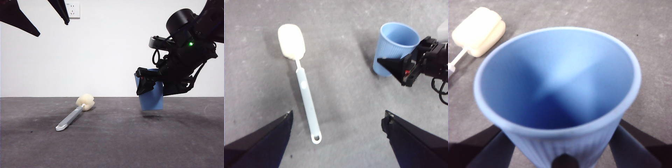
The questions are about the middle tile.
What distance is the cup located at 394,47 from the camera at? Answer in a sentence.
The depth is 13.2 in.
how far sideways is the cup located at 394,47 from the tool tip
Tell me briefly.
Best guess: 4.6 in right.
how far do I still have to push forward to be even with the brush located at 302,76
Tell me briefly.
8.7 in from the fingertips.
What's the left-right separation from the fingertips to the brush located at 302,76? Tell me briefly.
Maybe 3.2 in left.
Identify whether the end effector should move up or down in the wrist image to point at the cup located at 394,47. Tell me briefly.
Up, in the image.
